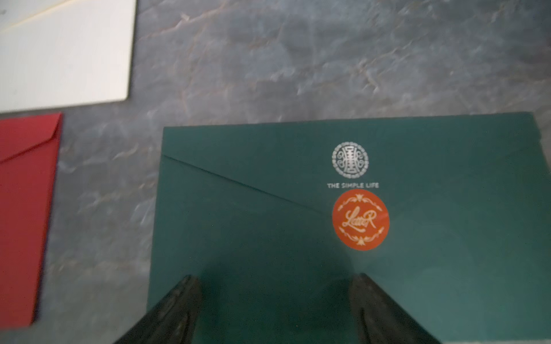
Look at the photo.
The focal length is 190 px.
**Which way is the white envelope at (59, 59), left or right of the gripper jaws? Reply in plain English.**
Compared with the jaws, the white envelope at (59, 59) is off to the left.

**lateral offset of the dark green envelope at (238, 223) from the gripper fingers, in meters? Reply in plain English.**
Taken left-right from the claw, the dark green envelope at (238, 223) is located 0.018 meters left.

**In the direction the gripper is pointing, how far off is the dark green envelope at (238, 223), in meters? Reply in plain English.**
The axial distance from the jaws to the dark green envelope at (238, 223) is 0.017 meters.

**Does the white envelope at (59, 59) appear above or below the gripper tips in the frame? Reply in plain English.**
The white envelope at (59, 59) appears above the gripper tips in the frame.

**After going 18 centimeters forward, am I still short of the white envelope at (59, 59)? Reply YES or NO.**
NO

